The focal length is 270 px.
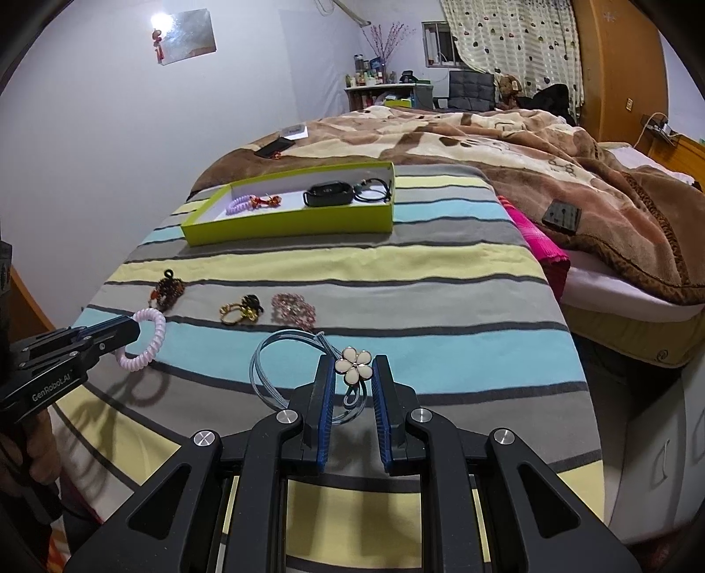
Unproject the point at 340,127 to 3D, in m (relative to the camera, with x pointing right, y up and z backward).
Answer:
(-0.044, 0.745, -1.028)

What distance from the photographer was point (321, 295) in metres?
0.221

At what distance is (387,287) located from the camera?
21.8cm

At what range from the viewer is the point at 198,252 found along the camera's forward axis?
31.3 cm

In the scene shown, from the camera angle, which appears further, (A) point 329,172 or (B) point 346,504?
(A) point 329,172

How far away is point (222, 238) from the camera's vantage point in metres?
0.313

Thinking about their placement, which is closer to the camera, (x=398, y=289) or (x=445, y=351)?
(x=445, y=351)

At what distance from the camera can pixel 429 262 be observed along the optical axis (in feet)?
0.758

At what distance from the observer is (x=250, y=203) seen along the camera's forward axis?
0.381 metres

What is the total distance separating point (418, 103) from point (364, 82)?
0.627m

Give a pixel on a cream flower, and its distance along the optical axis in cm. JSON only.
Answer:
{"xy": [353, 362], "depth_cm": 12.0}

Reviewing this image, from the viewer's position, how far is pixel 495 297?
0.629ft

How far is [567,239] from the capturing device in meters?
0.367

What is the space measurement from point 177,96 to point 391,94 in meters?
1.859

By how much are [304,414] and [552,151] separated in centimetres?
113.0

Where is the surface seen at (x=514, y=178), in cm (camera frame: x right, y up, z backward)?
(39.5, 28.6, -52.4)

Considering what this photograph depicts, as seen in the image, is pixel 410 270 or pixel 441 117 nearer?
pixel 410 270

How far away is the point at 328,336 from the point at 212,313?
115 millimetres
